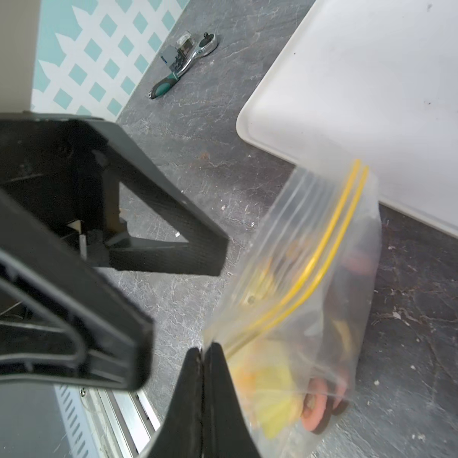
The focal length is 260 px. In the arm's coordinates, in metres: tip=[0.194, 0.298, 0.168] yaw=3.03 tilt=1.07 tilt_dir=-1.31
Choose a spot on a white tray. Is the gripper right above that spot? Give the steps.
White tray: at (432, 86)
Going straight down, the gripper lands at: (308, 370)
Gap right in the image: about 0.147 m
Gap up in the image: about 0.206 m
Image right, in the arm's axes = (cos(yaw), sin(yaw)) = (cos(3.03), sin(3.03)) = (-0.994, 0.111)
Image up, in the arm's axes = (-sin(yaw), cos(yaw)) = (-0.111, -0.994)
Move = gap right * image right + gap up * image up = 0.147 * (-0.994, 0.111) + 0.206 * (-0.111, -0.994) = (-0.169, -0.188) m
Target = tip + move = (0.194, 0.298) + (-0.169, -0.188) = (0.025, 0.110) m
Length of the move = sqrt((-0.169)^2 + (-0.188)^2) = 0.253 m
Lined up (within 0.02 m)? 0.253 >= 0.02, so no
